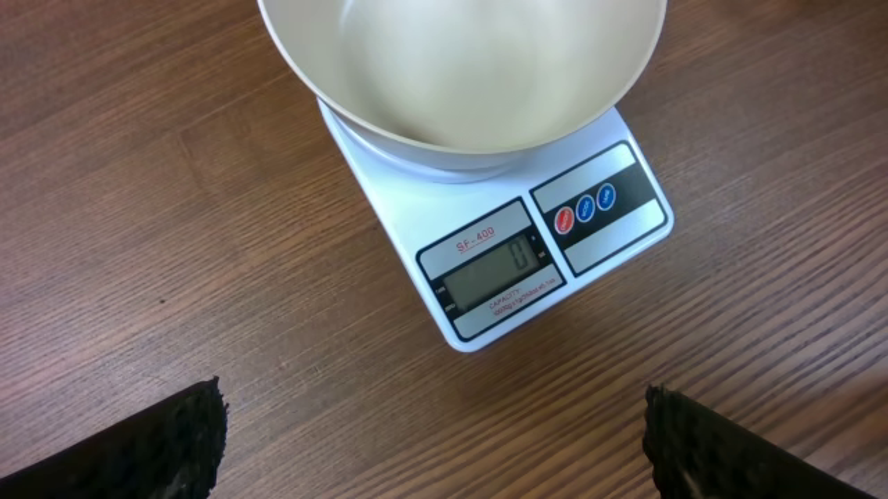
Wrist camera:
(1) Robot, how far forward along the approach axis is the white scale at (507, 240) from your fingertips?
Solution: Around 15.3 cm
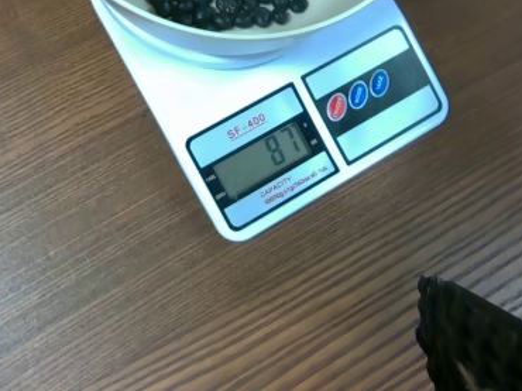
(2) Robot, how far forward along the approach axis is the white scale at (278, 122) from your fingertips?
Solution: Around 15.6 cm
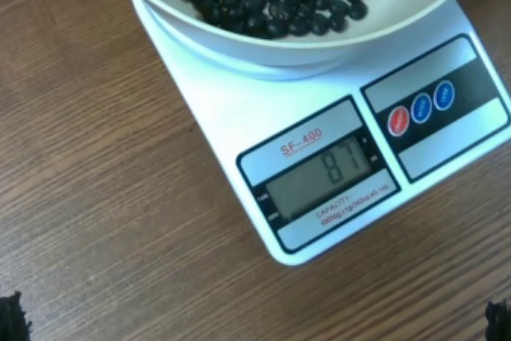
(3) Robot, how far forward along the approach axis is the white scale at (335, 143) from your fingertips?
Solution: Around 15.4 cm
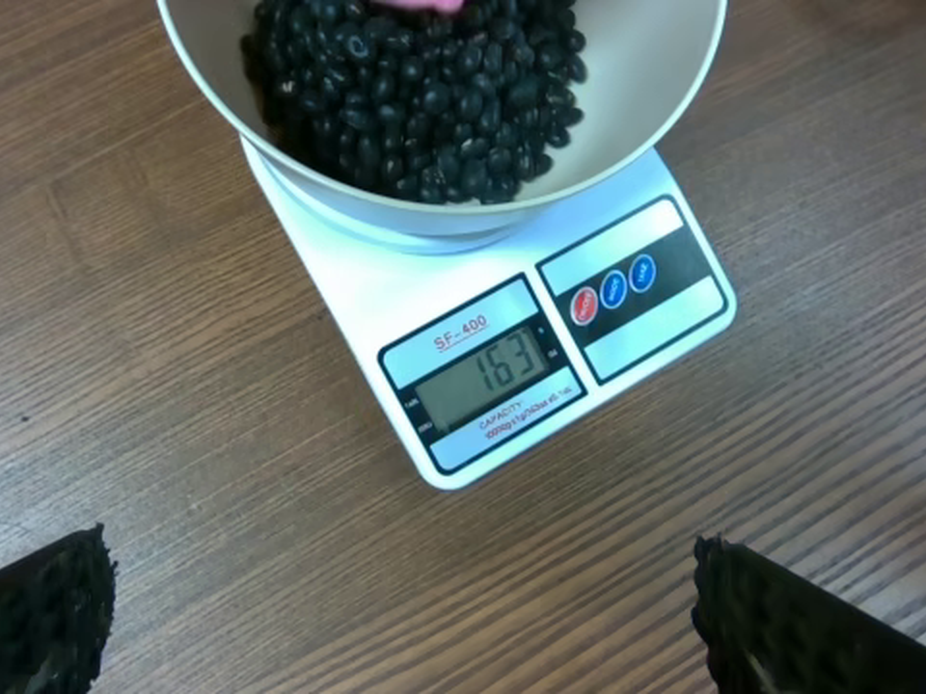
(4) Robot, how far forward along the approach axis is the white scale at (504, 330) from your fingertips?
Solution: Around 15.5 cm
